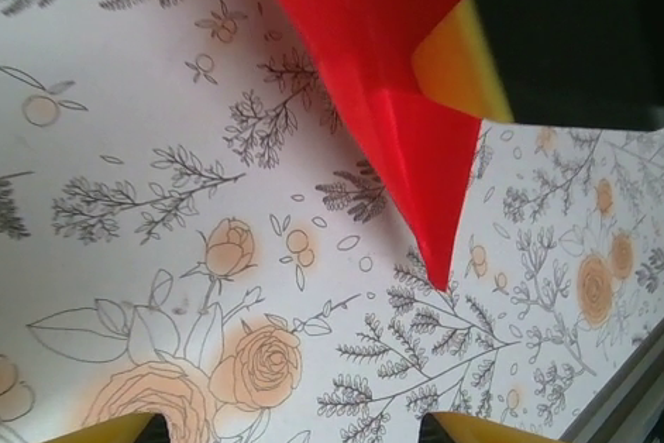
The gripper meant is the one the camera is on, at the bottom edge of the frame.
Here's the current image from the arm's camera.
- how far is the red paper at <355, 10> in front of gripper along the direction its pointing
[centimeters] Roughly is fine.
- 9 cm
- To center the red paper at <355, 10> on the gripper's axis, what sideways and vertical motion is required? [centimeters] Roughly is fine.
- 2 cm right and 6 cm up
